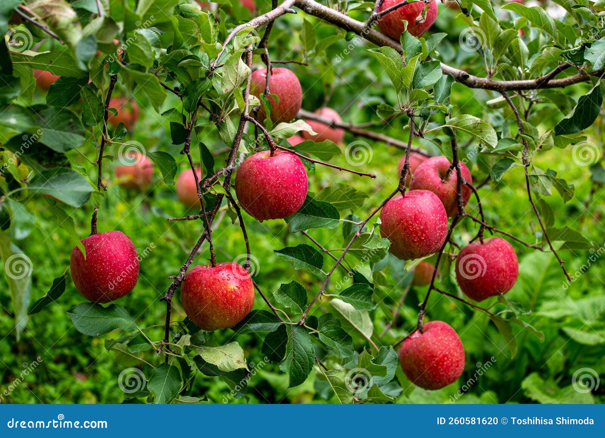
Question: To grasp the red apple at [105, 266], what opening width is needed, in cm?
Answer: Approximately 8.3 centimetres.

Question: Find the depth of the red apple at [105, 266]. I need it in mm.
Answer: About 901 millimetres from the camera.

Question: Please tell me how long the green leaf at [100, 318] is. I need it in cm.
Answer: Estimated 7.6 centimetres.

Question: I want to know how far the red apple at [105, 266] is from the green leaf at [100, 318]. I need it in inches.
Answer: Around 2.3 inches, point to point.

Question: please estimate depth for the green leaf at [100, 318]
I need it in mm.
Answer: That's 897 millimetres.

